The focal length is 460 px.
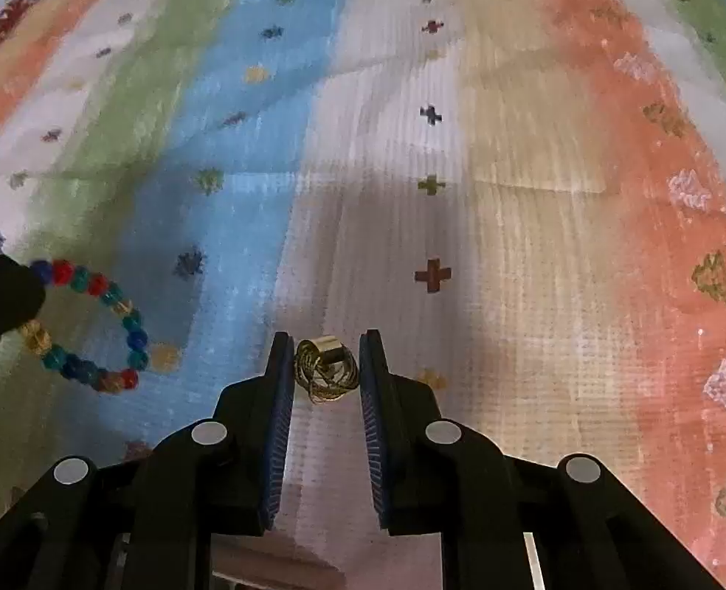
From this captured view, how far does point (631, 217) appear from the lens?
0.243m

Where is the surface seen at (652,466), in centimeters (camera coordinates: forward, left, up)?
(18.7, -14.8, -9.2)

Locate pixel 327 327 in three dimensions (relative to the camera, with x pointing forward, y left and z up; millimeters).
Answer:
(231, 18, -16)

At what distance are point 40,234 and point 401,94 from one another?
282 millimetres

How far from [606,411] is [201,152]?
11.62 inches

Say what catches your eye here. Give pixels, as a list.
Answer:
- gold ring [326, 369]
- beaded bracelet [99, 341]

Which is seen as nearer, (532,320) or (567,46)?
(532,320)

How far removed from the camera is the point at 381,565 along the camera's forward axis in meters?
0.181

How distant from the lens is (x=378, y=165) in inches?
10.54

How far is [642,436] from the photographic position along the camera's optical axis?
19.4 centimetres

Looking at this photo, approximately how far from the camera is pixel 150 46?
1.158 ft

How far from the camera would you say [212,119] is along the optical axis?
0.303 meters

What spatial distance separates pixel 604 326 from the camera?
0.219 m

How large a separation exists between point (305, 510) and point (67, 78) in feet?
1.453

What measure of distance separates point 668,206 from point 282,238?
9.80 inches

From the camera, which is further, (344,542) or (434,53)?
(434,53)

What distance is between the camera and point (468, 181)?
260 millimetres

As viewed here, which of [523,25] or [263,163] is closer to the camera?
[263,163]
